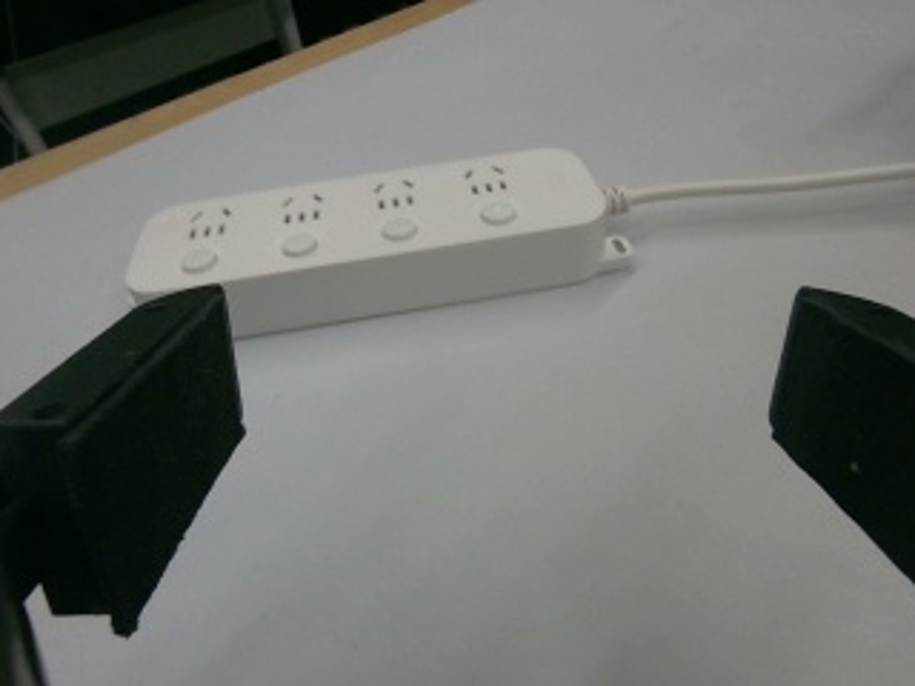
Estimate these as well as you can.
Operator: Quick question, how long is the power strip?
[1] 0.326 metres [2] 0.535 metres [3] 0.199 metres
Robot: 3
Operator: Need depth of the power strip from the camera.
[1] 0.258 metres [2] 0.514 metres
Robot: 1
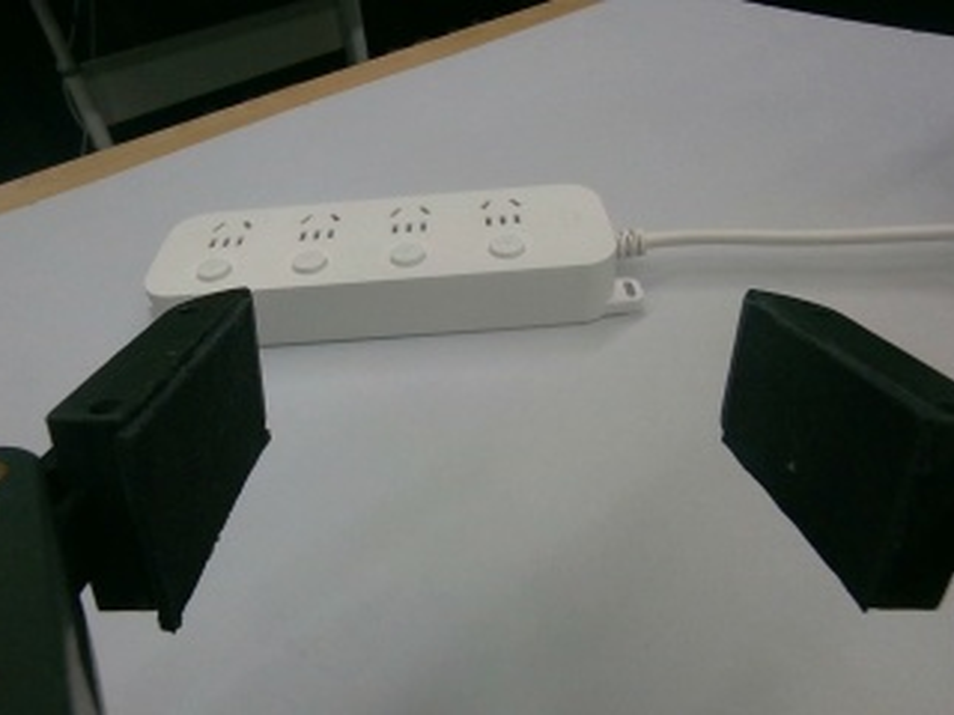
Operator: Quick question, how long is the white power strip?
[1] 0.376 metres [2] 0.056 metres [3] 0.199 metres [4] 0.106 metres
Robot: 3
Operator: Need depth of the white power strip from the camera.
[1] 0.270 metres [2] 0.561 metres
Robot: 1
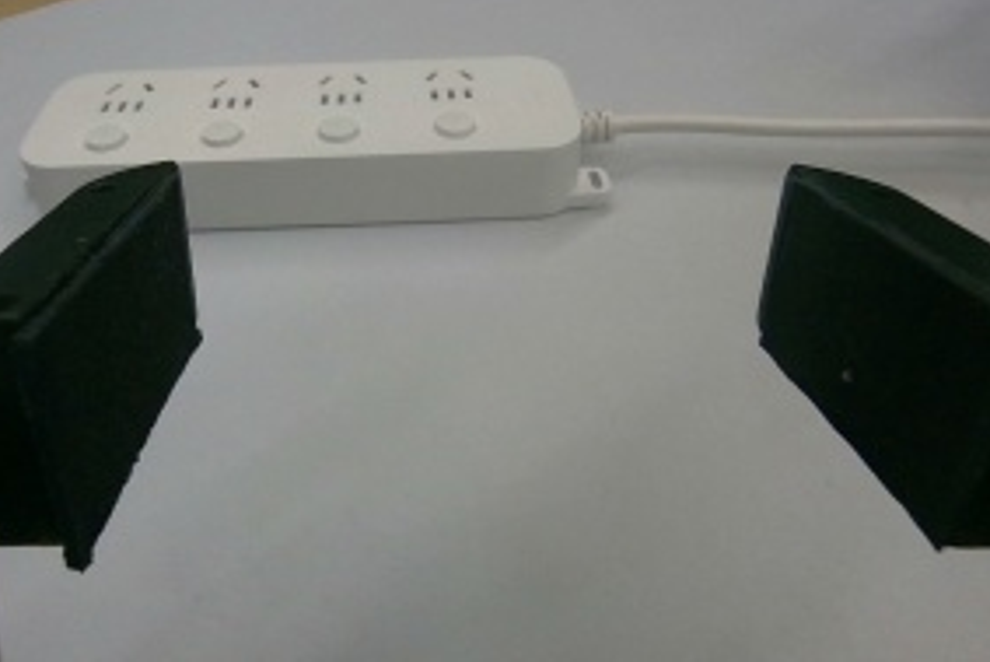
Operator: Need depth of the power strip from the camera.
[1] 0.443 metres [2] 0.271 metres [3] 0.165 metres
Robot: 2
